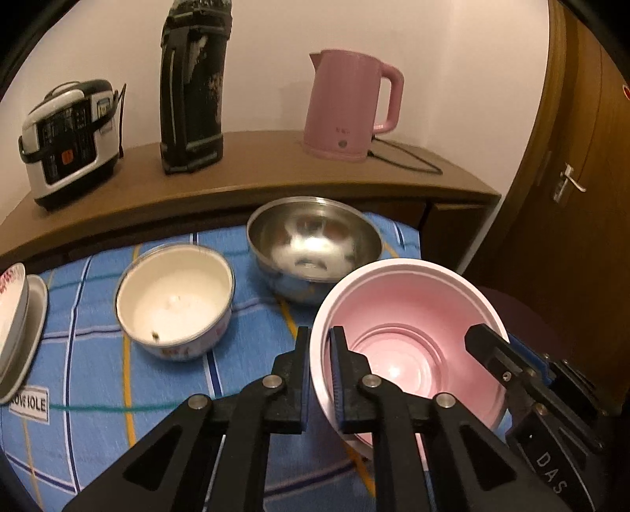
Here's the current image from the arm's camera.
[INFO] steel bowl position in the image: [315, 244]
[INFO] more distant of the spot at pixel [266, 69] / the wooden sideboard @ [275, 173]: spot at pixel [266, 69]
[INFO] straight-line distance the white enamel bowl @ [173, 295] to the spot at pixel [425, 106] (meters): 0.976
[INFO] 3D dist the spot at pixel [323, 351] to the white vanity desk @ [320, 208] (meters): no white vanity desk visible
